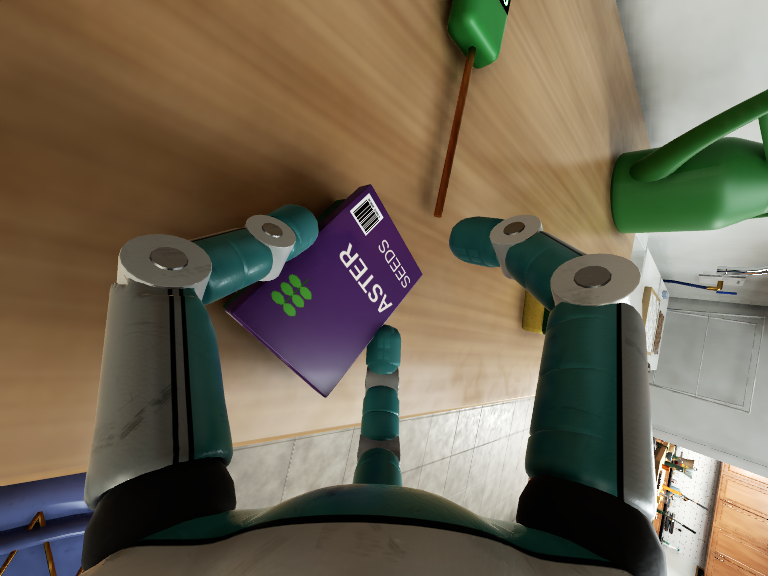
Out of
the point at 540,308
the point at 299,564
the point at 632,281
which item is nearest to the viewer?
the point at 299,564

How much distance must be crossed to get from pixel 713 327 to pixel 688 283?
904 millimetres

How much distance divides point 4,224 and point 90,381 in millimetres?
60

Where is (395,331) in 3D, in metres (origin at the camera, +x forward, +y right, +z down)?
(0.156, 0.006, 0.023)

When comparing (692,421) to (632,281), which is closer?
(632,281)

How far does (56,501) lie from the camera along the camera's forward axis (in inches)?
24.87

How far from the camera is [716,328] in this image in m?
2.33

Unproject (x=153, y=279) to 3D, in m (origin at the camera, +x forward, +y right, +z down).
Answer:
(0.064, -0.049, -0.002)

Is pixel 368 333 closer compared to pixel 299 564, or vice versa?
pixel 299 564

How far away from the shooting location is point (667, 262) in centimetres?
167.6

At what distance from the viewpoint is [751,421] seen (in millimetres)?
2129

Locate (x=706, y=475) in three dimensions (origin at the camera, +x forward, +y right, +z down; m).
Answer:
(5.390, 5.827, 3.388)

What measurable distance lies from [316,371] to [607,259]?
4.45 inches

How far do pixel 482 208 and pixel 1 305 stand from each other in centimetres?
29.5

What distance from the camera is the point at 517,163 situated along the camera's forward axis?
31.5 centimetres

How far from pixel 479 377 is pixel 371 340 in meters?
0.20

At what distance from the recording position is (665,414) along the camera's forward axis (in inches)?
96.25

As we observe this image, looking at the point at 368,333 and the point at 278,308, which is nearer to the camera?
the point at 278,308

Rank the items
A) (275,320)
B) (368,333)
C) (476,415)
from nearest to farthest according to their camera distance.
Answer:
(275,320)
(368,333)
(476,415)

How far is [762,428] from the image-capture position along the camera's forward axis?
2.09 m

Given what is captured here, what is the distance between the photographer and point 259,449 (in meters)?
1.12

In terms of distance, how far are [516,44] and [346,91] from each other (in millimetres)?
225

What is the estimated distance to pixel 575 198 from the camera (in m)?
0.44
